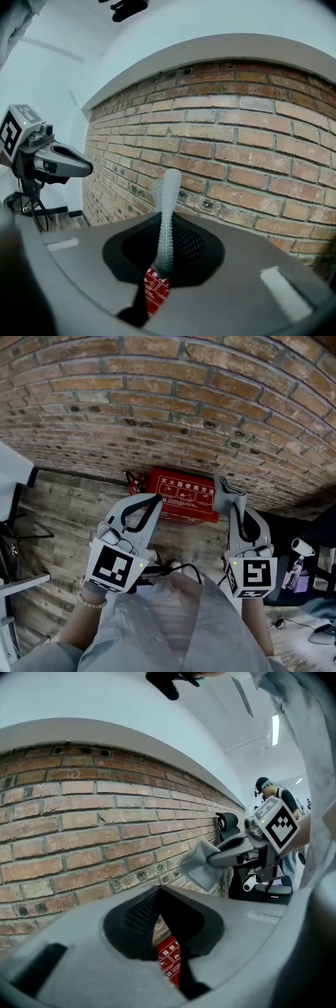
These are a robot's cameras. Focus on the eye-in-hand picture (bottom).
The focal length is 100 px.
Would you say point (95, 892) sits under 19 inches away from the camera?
yes

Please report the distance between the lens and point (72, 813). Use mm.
213 millimetres

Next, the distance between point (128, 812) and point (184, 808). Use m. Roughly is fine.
0.35 metres

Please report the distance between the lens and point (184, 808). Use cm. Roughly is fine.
58 centimetres

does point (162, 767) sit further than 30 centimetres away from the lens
yes

